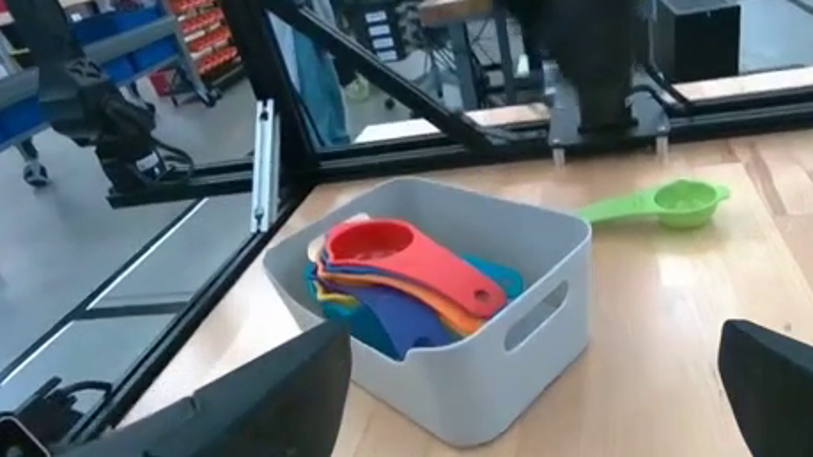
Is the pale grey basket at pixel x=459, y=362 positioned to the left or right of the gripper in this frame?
Looks like left.
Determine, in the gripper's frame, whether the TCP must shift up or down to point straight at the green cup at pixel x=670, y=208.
Move down.
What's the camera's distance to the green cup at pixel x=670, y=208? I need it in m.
It's about 0.469 m away.
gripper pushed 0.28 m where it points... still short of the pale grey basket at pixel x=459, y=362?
no
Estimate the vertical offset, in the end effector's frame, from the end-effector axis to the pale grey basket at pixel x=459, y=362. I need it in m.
I'd say 0.093 m down.
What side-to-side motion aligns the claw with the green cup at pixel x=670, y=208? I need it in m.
Around 0.136 m to the right.
